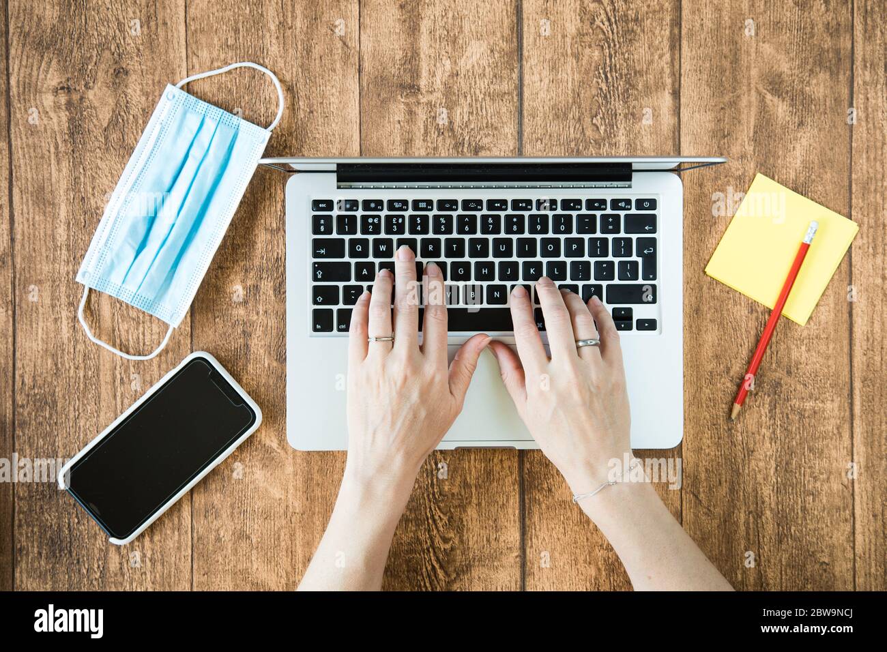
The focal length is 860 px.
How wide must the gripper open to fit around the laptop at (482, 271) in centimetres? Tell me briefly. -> 30.0 centimetres or so.
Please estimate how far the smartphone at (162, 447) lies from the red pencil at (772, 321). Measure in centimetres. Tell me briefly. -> Around 49.8 centimetres.
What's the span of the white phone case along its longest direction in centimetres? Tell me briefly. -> About 16.2 centimetres.
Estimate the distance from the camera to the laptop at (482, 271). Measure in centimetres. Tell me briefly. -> 65.6 centimetres.
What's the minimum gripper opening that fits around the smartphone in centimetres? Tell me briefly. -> The smartphone: about 8.0 centimetres.
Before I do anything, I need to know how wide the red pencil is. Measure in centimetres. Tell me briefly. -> Looks like 0.8 centimetres.
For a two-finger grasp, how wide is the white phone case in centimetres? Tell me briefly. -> About 8.1 centimetres across.
